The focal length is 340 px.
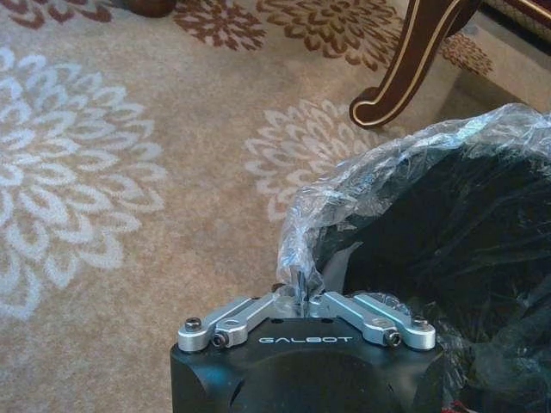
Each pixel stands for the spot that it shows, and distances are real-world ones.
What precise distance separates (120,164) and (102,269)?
0.553ft

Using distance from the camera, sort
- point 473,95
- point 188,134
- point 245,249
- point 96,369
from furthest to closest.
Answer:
1. point 473,95
2. point 188,134
3. point 245,249
4. point 96,369

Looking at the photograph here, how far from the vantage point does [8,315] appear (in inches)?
14.23

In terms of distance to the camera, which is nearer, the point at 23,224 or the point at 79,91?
the point at 23,224

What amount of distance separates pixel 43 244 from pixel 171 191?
17.5 centimetres

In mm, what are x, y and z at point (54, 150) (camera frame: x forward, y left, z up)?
(484, 321, 89)

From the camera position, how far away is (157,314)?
0.409 m

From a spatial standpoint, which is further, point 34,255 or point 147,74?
point 147,74

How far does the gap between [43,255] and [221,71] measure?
1.579 feet

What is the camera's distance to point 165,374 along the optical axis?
15.05 inches

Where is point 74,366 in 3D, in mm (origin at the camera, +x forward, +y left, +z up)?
(355, 215, -162)

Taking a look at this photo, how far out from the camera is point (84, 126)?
0.523 metres

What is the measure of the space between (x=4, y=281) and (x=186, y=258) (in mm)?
200

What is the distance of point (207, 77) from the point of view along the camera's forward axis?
679mm

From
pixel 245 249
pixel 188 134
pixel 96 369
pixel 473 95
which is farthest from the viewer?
pixel 473 95

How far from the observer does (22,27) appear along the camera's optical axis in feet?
1.941

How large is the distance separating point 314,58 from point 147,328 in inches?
28.50

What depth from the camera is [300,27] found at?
90.7cm

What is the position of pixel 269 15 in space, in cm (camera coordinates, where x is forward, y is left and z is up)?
(89.4, 2.2, 52.1)

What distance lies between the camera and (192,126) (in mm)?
593

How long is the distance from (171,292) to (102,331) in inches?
3.39

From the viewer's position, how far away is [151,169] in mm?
519

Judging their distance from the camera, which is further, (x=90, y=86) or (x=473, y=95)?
(x=473, y=95)
